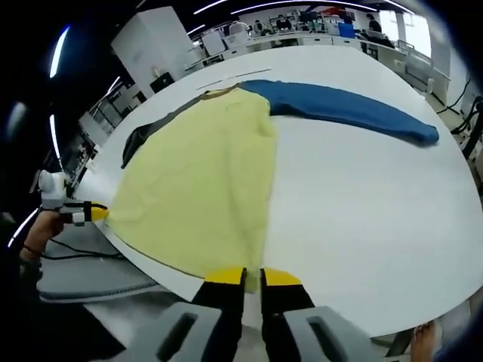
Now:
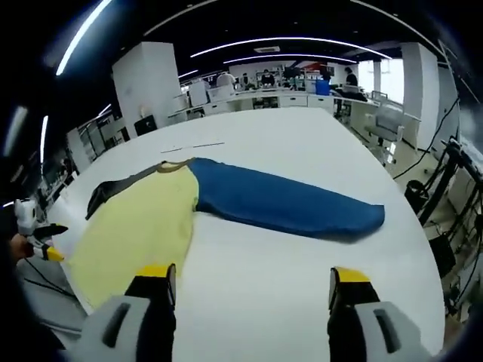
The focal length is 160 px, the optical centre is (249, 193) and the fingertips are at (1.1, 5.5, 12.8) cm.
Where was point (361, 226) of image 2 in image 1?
[425, 135]
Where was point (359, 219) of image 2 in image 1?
[422, 130]
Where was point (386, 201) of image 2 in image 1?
[436, 125]
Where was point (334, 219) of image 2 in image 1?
[403, 125]
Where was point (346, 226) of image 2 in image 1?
[414, 131]
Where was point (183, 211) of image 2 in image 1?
[257, 115]
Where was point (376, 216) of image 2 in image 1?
[433, 132]
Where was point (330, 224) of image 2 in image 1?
[402, 128]
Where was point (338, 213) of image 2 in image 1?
[404, 121]
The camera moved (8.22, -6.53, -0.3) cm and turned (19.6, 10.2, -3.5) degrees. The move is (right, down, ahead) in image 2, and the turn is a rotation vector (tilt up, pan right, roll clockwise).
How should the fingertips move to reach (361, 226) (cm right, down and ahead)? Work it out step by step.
Same point in image 1: (425, 135)
Lens distortion: too large to triangulate
Depth by eye ≈ 17.4 cm
Right of the camera ≈ 15.1 cm
Down from the camera ≈ 4.4 cm
From the fingertips = (right, down, depth) - fingertips = (15.1, 4.4, 17.4) - (1.1, 5.5, 12.8) = (14.0, -1.1, 4.6) cm
Between the fingers? no
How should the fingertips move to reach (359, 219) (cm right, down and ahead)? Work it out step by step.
Same point in image 1: (422, 130)
Lens distortion: too large to triangulate
Depth by eye ≈ 18.3 cm
Right of the camera ≈ 15.4 cm
Down from the camera ≈ 3.7 cm
From the fingertips = (right, down, depth) - fingertips = (15.4, 3.7, 18.3) - (1.1, 5.5, 12.8) = (14.3, -1.8, 5.5) cm
Between the fingers? no
